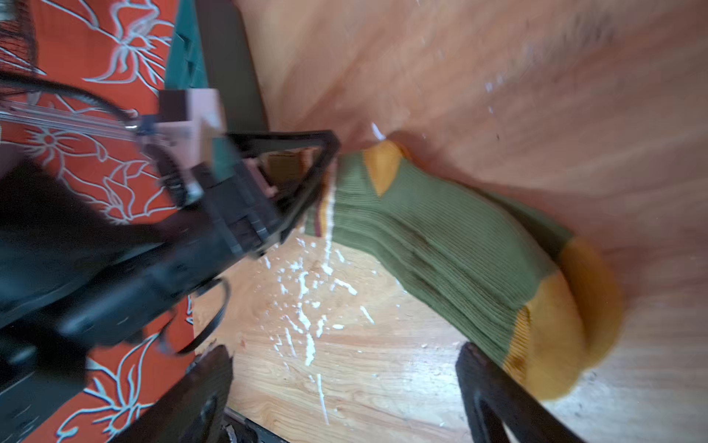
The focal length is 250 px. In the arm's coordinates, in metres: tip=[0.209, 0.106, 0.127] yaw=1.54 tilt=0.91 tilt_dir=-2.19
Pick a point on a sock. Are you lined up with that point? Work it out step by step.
Sock: at (458, 251)
Going straight down, the gripper lands at: (454, 294)
Offset right in the image ≈ 0.002 m
Offset up in the image ≈ 0.027 m
Image right, in the arm's axes = (cos(yaw), sin(yaw)) = (cos(1.54), sin(1.54)) = (0.031, 1.000)
Image up, in the arm's axes = (-sin(yaw), cos(yaw)) = (-1.000, 0.031)
Move = offset right × image right + offset up × image up = 0.002 × (0.031, 1.000) + 0.027 × (-1.000, 0.031) = (-0.027, 0.003) m
New position = tip + move = (0.209, 0.106) + (-0.027, 0.003) = (0.182, 0.109) m
Distance to move = √((-0.027)² + 0.003²) = 0.027 m
Lined up (within 0.02 m)? 0.027 ≥ 0.02, so no
